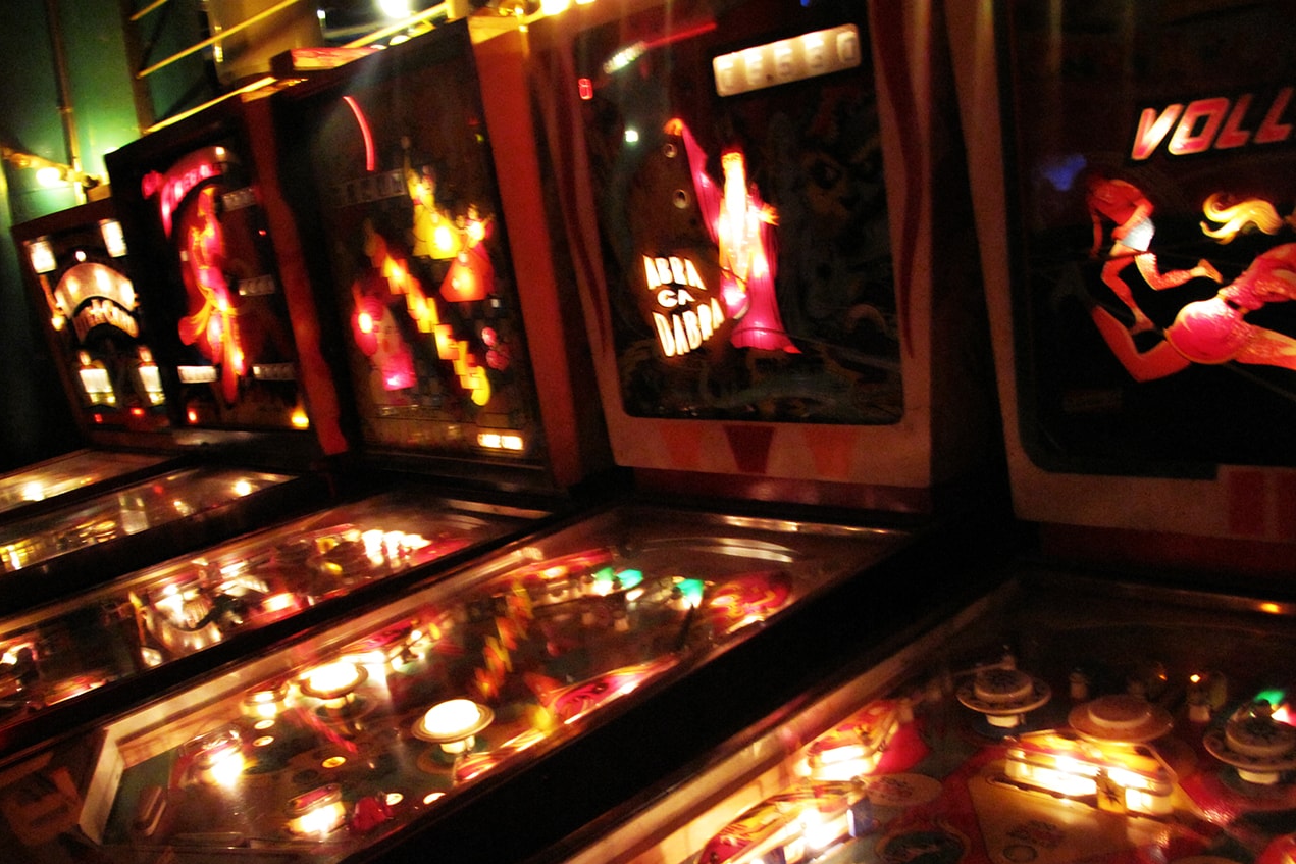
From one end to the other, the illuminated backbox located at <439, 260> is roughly 0.64 meters.
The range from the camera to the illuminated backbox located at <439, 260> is 2.50 meters.
